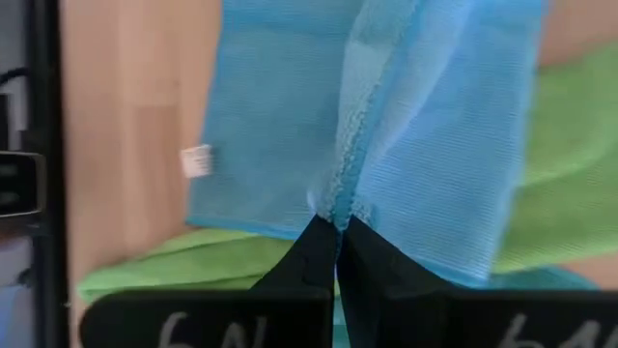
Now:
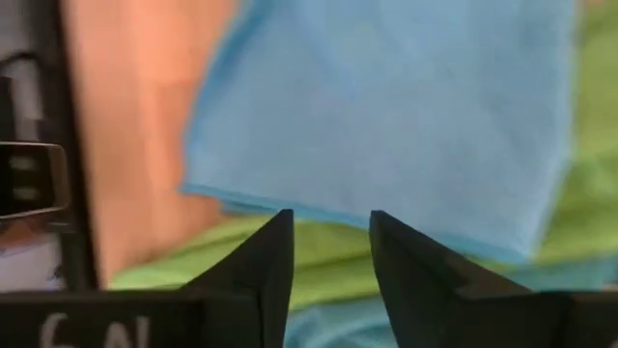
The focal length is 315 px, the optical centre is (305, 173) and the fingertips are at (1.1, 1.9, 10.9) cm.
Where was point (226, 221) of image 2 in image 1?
[189, 233]
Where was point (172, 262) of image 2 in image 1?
[138, 266]
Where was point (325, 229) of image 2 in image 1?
[274, 243]
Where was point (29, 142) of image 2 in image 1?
[15, 151]
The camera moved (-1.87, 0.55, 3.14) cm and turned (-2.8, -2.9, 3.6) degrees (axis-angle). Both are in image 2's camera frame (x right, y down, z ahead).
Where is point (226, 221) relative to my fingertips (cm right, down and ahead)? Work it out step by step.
In image 1: (189, 233)
Lens distortion: small
Without the rotation = (189, 233) rotated by (2.8, 2.9, -3.6) degrees = (211, 223)
Disparity in x = 211 - 226 = -15 px
Pixels from centre = 211 - 305 = -94 px
Depth = (focal length × move right - pixels from centre × move ahead) / disparity = (315 × (-1.87) - (-94) × 3.14) / (-15) = (-589.05 - (-295.16)) / (-15) = -293.89 / (-15) = 19.6 cm
Right of the camera = (x - centre x) × depth / focal length = (226 - 305) × 19.6 / 315 = -4.9 cm
Down from the camera = (y - centre y) × depth / focal length = (221 - 173) × 19.6 / 315 = 3.0 cm
Offset = (right, down, depth) - fingertips = (-4.9, 3.0, 19.6) - (1.1, 1.9, 10.9) = (-6.0, 1.1, 8.7) cm
Between the fingers? no
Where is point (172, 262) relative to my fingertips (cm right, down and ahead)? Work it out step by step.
In image 1: (138, 266)
Lens distortion: small
Without the rotation = (138, 266) rotated by (2.8, 2.9, -3.6) degrees = (165, 257)
Disparity in x = 165 - 172 = -7 px, too small to triangulate
Depth by eye ≈ 20.0 cm
Right of the camera = (x - centre x) × depth / focal length = (172 - 305) × 20.0 / 315 = -8.4 cm
Down from the camera = (y - centre y) × depth / focal length = (262 - 173) × 20.0 / 315 = 5.7 cm
Offset = (right, down, depth) - fingertips = (-8.4, 5.7, 20.0) - (1.1, 1.9, 10.9) = (-9.5, 3.8, 9.1) cm
Between the fingers? no
